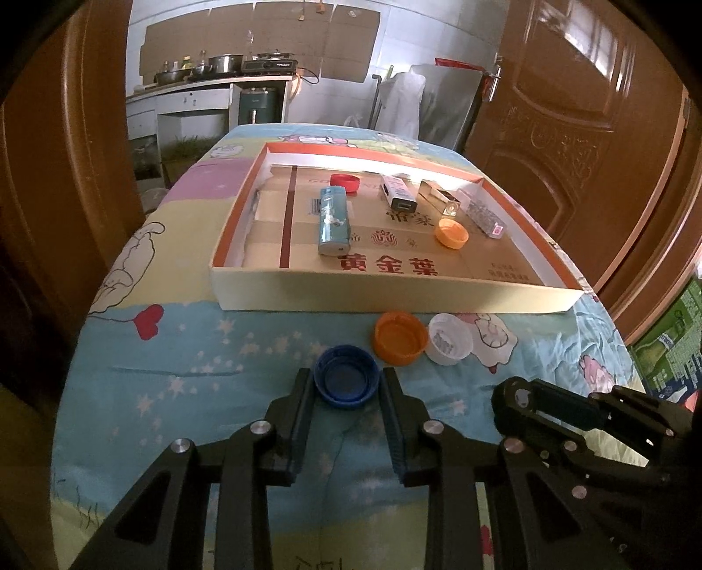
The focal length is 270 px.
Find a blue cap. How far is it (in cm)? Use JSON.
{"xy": [347, 375], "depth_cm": 12.5}
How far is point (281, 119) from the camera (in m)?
1.323
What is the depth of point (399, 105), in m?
1.092
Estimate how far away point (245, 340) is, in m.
0.134
